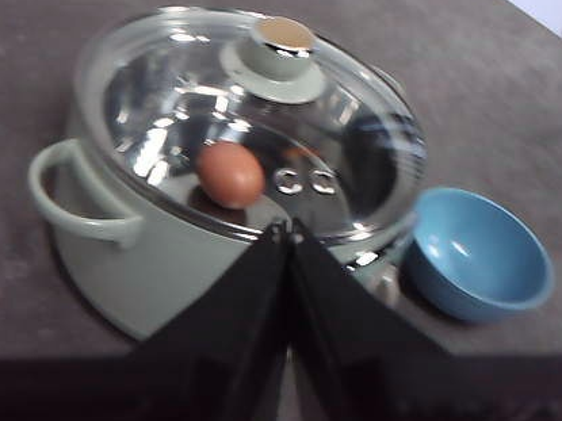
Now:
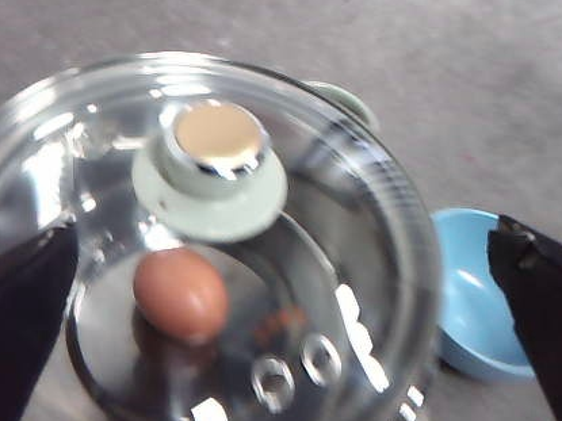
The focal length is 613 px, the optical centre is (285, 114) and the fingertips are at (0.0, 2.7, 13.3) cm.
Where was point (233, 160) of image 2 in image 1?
[291, 48]
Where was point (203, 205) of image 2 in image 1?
[264, 79]
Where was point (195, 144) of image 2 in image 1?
[269, 35]
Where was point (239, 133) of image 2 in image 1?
[299, 37]
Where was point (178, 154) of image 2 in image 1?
[255, 38]
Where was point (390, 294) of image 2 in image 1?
[387, 191]
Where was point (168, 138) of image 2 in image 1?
[251, 30]
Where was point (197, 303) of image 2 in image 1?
[241, 179]
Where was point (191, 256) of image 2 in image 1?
[241, 148]
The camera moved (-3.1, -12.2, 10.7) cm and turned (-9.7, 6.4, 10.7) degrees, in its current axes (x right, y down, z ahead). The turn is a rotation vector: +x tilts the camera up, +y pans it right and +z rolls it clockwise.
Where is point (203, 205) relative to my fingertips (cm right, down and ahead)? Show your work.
Match in image 1: (264, 79)
Lens distortion: small
With the camera's turn undone = (264, 79) rotated by (9.7, -6.4, -10.7) degrees = (177, -16)
Shift in y = -16 - 205 = -221 px
Pixels from centre = -16 - 114 = -130 px
Depth = (focal length * move down - pixels from centre * move ahead) / shift = (613 * (-12.2) - (-130) * 10.7) / (-221) = (-7478.6 - (-1391)) / (-221) = -6087.6 / (-221) = 27.5 cm
Right of the camera = (x - centre x) * depth / focal length = (203 - 285) * 27.5 / 613 = -3.7 cm
Down from the camera = (y - centre y) * depth / focal length = (205 - 114) * 27.5 / 613 = 4.1 cm
Offset = (right, down, depth) - fingertips = (-3.7, 4.1, 27.5) - (0.0, 2.7, 13.3) = (-3.7, 1.4, 14.2) cm
If I closed now, would that point be between the fingertips? no
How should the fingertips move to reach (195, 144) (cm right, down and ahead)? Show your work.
Match in image 1: (269, 35)
Lens distortion: small
With the camera's turn undone = (269, 35) rotated by (9.7, -6.4, -10.7) degrees = (173, -64)
Shift in y = -64 - 144 = -208 px
Pixels from centre = -64 - 114 = -178 px
Depth = (focal length * move down - pixels from centre * move ahead) / shift = (613 * (-12.2) - (-178) * 10.7) / (-208) = (-7478.6 - (-1904.6)) / (-208) = -5574 / (-208) = 26.8 cm
Right of the camera = (x - centre x) * depth / focal length = (195 - 285) * 26.8 / 613 = -3.9 cm
Down from the camera = (y - centre y) * depth / focal length = (144 - 114) * 26.8 / 613 = 1.3 cm
Offset = (right, down, depth) - fingertips = (-3.9, 1.3, 26.8) - (0.0, 2.7, 13.3) = (-3.9, -1.4, 13.5) cm
If I closed now, would that point be between the fingertips? no
